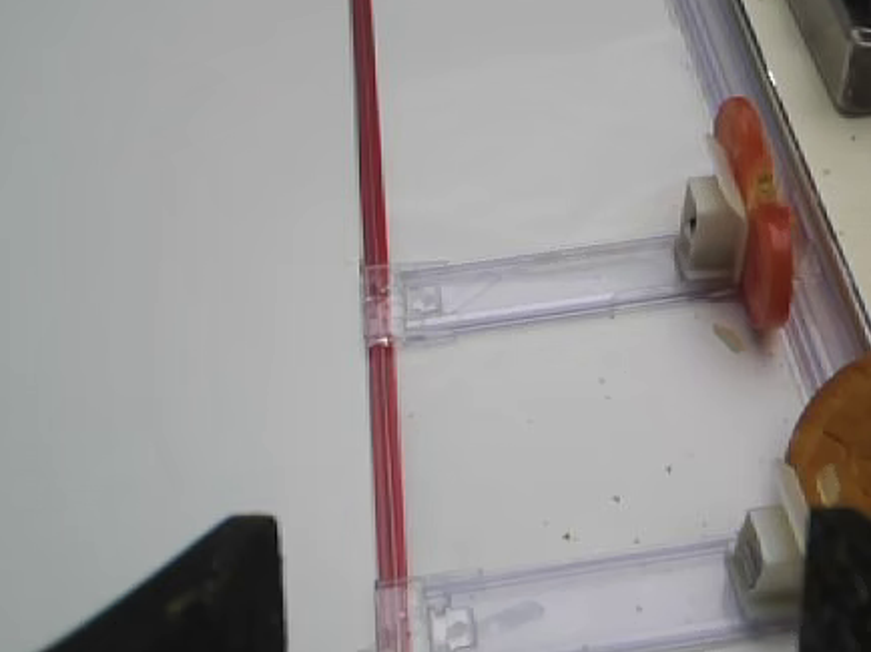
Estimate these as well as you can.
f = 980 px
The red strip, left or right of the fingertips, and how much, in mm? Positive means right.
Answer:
-57
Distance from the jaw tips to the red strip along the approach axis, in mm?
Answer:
244
